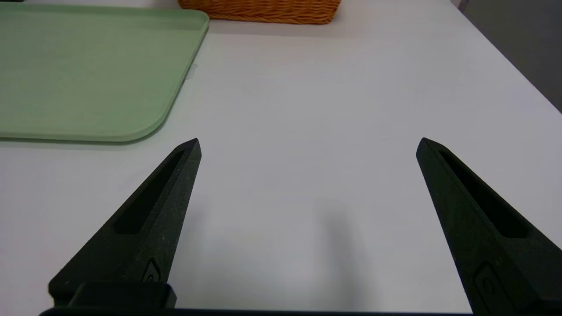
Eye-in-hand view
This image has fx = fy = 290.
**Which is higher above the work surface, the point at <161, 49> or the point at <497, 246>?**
the point at <497, 246>

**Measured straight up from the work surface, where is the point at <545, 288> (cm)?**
11.7 cm

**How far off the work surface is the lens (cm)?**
17.8 cm

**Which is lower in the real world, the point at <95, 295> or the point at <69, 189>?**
the point at <69, 189>

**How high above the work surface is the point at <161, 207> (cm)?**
10.8 cm

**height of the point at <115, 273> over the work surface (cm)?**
11.5 cm

